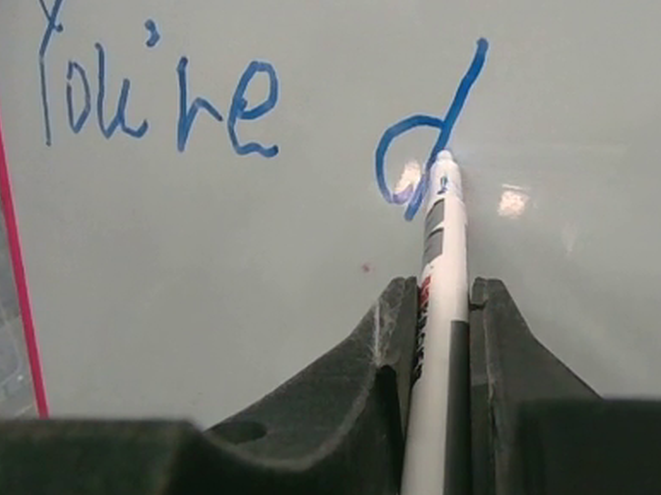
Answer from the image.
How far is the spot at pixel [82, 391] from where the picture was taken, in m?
~0.347m
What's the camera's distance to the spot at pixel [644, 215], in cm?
~17.1cm
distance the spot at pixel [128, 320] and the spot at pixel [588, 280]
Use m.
~0.191m
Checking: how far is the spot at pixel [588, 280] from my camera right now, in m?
~0.187m
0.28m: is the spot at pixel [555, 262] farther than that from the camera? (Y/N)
N
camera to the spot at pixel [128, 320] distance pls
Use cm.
~31.1cm
